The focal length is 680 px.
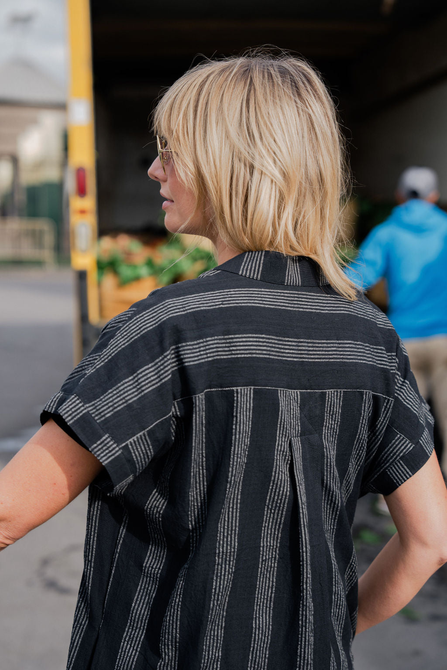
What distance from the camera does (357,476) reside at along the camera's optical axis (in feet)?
3.73

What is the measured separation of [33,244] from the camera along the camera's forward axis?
23078 mm

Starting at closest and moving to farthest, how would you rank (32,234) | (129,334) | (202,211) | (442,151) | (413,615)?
(129,334)
(202,211)
(413,615)
(442,151)
(32,234)

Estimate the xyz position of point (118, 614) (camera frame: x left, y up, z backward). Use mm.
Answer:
(156, -413, -1010)

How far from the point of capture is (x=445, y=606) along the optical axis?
9.92 feet

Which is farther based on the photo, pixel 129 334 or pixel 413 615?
pixel 413 615

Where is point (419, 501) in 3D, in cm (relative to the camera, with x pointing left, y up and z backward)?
(-33, -28, -115)

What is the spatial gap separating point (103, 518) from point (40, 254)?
889 inches

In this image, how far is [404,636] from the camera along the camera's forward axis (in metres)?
2.81

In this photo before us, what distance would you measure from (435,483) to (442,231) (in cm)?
324

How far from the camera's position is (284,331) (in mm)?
978

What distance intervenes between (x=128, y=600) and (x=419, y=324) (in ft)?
11.2

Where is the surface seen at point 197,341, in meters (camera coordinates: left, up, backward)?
(0.03, -0.01, -0.92)

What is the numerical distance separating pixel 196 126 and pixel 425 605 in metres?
2.69

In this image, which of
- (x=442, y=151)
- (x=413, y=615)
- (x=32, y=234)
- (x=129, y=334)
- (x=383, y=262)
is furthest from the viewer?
(x=32, y=234)

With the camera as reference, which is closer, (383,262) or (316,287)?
(316,287)

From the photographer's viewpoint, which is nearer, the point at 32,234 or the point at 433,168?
the point at 433,168

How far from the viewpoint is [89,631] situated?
105 cm

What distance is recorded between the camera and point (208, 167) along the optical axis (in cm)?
101

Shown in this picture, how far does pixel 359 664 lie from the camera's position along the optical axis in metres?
2.63

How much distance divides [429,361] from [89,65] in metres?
3.00

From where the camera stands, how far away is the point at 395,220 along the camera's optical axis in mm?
4066

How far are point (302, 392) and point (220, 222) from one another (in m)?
0.29
